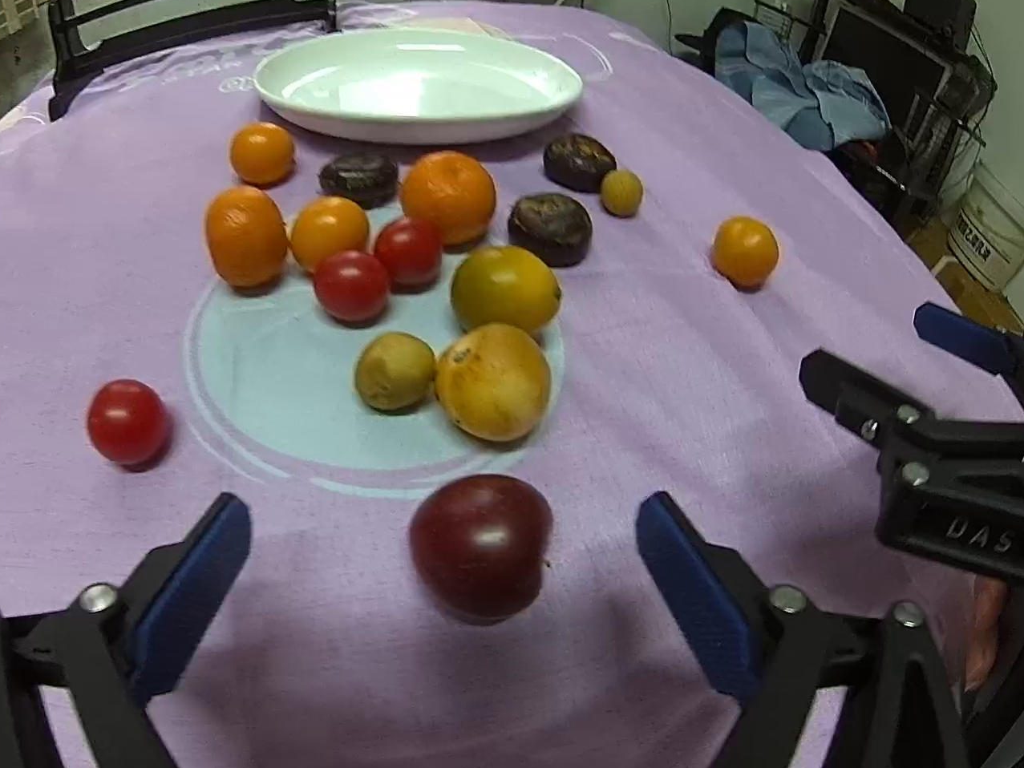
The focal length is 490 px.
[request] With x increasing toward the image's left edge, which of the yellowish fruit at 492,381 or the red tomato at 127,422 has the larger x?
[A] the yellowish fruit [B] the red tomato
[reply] B
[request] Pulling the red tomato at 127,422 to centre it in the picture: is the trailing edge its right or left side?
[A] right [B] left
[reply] B
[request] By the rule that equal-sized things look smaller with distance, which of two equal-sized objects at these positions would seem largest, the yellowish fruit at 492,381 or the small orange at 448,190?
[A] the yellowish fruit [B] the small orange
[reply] A
